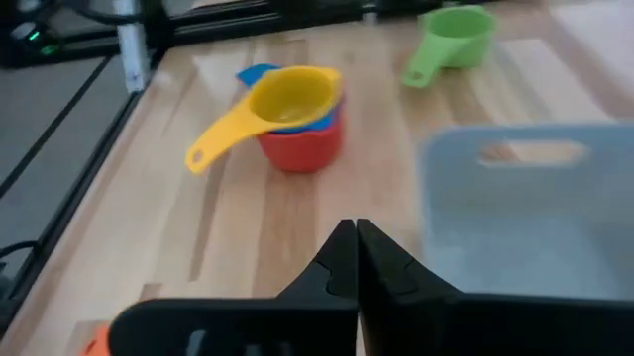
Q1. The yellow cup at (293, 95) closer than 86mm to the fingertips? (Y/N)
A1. N.

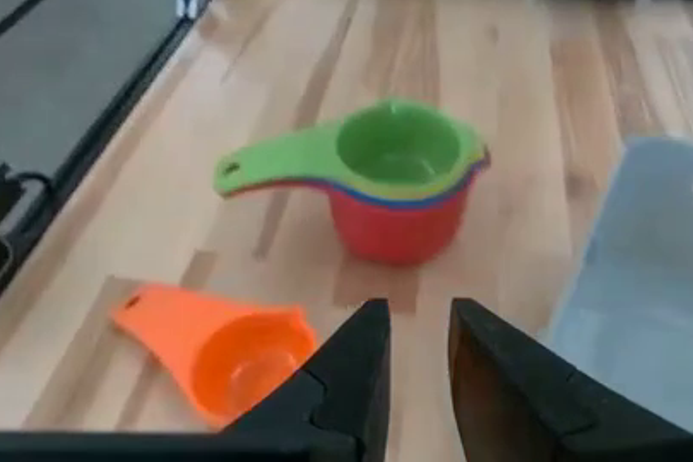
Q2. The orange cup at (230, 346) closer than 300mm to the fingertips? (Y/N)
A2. Y.

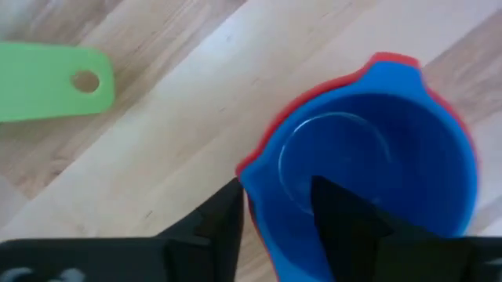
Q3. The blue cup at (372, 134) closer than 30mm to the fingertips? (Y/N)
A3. N.

